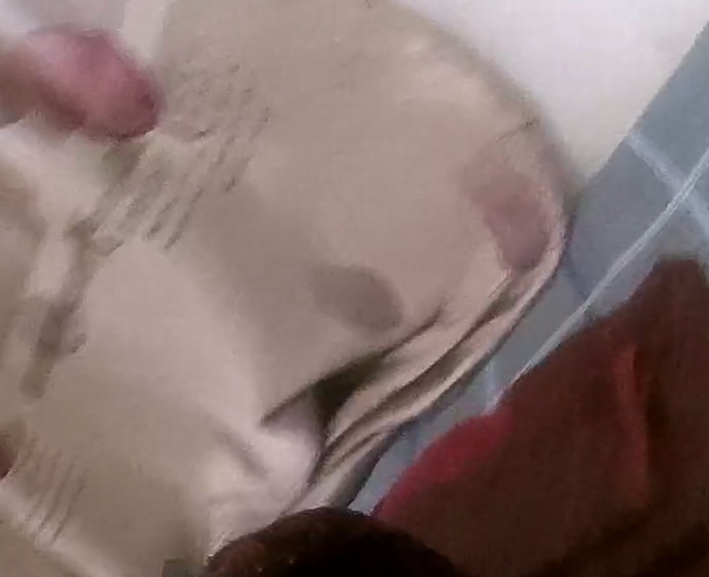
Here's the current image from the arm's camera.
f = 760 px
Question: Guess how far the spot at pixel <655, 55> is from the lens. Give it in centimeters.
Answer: Approx. 52.6 cm.

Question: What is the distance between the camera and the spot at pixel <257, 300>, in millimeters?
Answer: Approx. 610 mm.

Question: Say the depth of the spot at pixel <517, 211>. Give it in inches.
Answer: Approx. 23.2 in.

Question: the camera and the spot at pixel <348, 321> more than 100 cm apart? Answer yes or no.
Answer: No.

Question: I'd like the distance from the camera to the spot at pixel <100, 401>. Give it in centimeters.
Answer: Approx. 78.4 cm.

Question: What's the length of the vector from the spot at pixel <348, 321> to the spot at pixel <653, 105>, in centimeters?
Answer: Approx. 30.7 cm.

